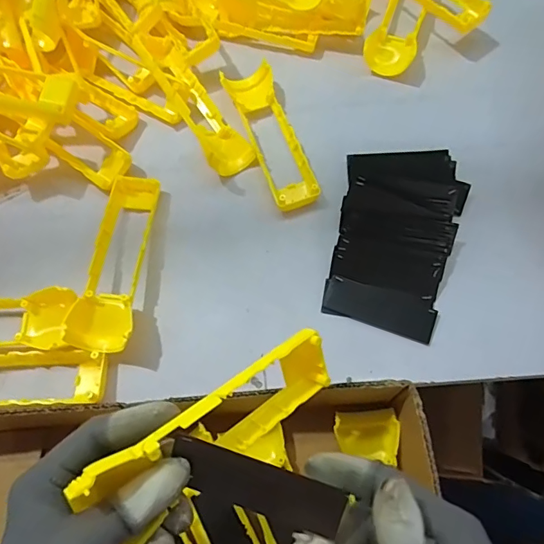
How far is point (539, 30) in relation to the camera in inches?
19.64

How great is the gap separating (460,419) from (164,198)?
50.0 cm

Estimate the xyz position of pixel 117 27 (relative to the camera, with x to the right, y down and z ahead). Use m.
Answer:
(-0.172, -0.272, 0.504)

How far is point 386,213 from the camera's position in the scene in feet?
1.31

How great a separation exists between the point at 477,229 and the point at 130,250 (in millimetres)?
318

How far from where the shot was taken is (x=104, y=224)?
40.4cm

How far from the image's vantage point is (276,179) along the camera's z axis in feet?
1.46

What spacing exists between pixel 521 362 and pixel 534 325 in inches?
1.41

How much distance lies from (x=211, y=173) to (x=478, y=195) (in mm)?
252

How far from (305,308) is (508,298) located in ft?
0.57

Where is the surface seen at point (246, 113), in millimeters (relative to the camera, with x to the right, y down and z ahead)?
(-26, -161, 461)

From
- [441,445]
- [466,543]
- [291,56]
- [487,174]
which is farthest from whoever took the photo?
[441,445]

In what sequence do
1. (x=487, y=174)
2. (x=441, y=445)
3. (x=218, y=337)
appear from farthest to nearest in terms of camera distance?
(x=441, y=445)
(x=487, y=174)
(x=218, y=337)

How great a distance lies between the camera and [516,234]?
16.02 inches

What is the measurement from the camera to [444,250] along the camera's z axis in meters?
0.39

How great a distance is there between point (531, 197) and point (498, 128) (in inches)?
3.29

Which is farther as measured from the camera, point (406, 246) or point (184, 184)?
point (184, 184)

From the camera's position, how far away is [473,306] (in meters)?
0.39

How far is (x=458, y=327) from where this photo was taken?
1.255 ft

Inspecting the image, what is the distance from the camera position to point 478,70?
1.581 ft

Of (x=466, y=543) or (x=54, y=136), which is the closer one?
(x=466, y=543)

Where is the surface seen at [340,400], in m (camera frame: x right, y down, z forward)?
(0.059, 0.110, 0.389)

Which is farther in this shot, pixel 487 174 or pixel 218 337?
pixel 487 174
